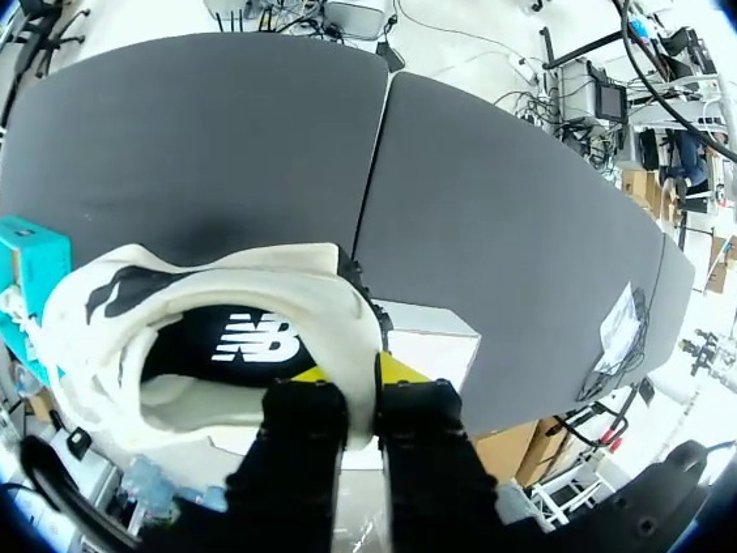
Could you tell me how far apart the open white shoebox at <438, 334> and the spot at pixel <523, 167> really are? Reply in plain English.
The distance is about 33.8 cm.

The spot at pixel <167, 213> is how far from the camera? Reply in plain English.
33.8 cm, roughly.

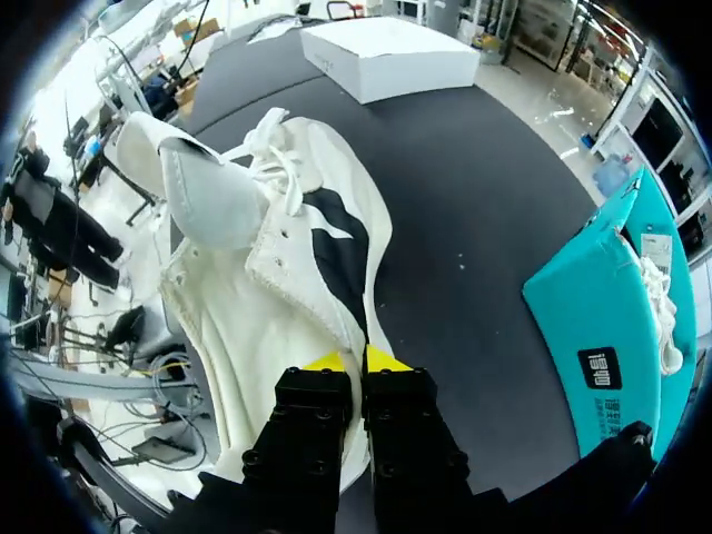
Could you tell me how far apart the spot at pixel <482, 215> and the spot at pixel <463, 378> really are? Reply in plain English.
The distance is about 19.8 cm.

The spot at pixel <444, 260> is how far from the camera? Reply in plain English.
25.1 cm, roughly.

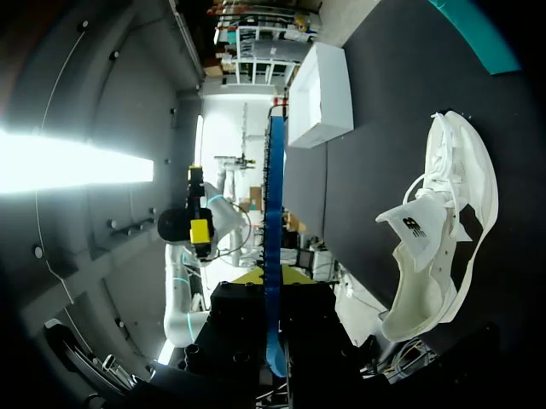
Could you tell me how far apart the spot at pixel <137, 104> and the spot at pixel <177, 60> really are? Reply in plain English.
The distance is about 144.0 cm.

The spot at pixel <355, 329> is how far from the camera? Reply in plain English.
138.9 cm, roughly.

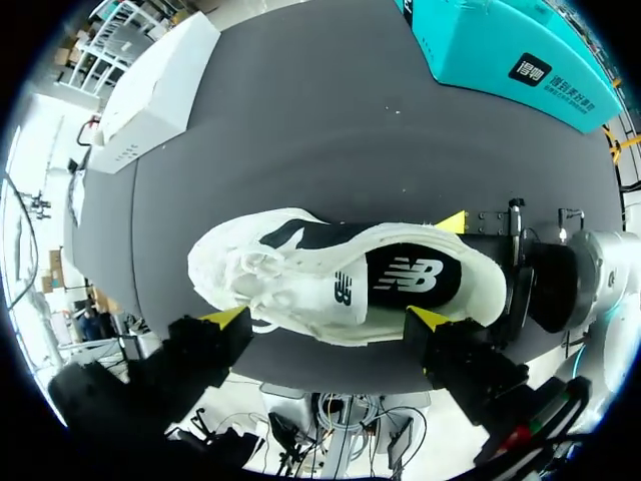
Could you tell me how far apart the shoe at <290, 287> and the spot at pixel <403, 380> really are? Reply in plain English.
The distance is about 20.0 cm.

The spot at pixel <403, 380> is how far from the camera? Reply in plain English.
20.6 cm, roughly.

